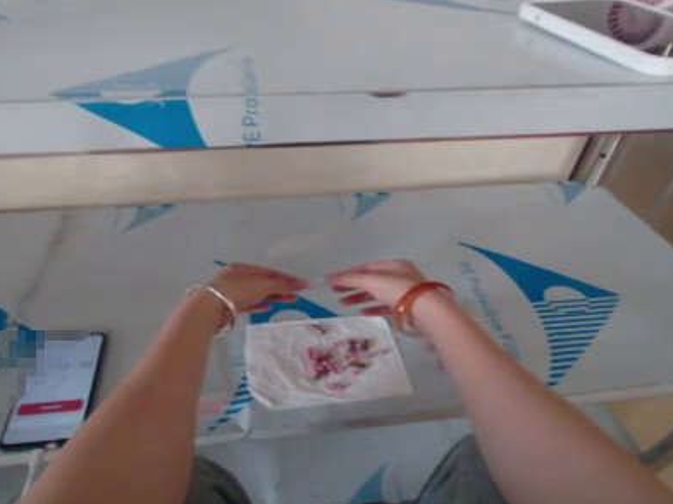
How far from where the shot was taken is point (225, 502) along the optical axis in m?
0.34

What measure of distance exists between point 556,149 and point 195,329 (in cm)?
83.4

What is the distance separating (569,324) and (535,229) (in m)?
0.22

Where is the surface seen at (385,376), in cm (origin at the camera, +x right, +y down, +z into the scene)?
(5.5, 18.1, 62.3)

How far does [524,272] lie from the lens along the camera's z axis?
74.7cm

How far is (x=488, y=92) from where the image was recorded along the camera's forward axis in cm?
25.6

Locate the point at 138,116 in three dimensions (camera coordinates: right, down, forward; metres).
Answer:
(-0.087, -0.080, 0.236)

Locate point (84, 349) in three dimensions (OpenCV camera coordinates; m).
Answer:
(-0.282, 0.143, 0.625)

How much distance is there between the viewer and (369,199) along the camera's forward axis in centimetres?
90.0

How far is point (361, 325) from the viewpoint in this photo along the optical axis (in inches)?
26.46

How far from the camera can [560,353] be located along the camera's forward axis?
638 millimetres

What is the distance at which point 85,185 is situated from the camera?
32.91 inches

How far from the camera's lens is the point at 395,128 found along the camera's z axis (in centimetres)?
25.9

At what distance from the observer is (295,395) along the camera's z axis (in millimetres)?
595
